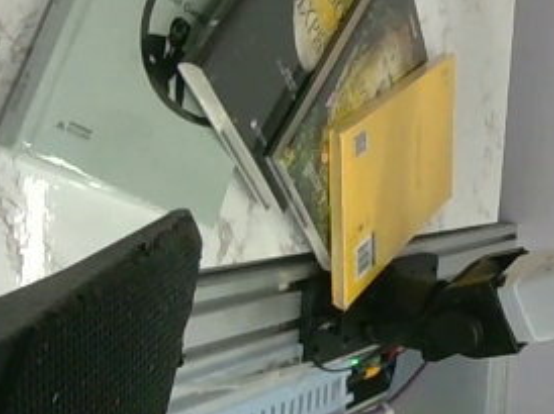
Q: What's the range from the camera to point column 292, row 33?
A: 0.525 metres.
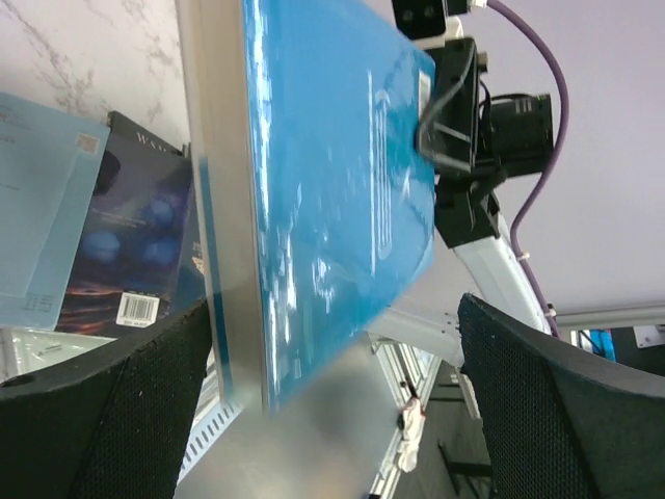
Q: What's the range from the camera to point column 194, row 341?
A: 0.126 metres.
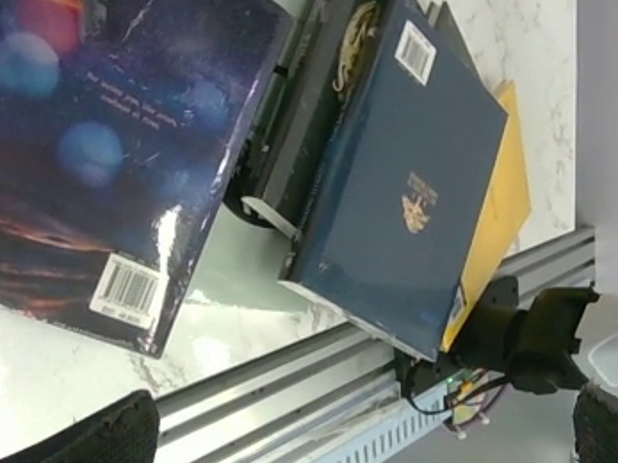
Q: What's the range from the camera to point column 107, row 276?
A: 0.373 metres.
